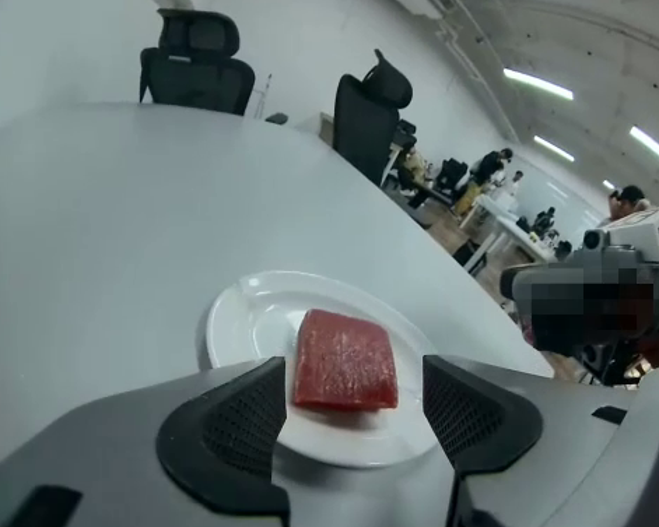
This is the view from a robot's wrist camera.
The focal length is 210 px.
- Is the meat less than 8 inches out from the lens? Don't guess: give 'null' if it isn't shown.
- yes
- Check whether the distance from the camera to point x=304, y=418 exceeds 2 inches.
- yes
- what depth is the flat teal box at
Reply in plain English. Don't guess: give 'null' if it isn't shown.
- null
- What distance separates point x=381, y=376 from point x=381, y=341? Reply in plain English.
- About 1.0 inches.
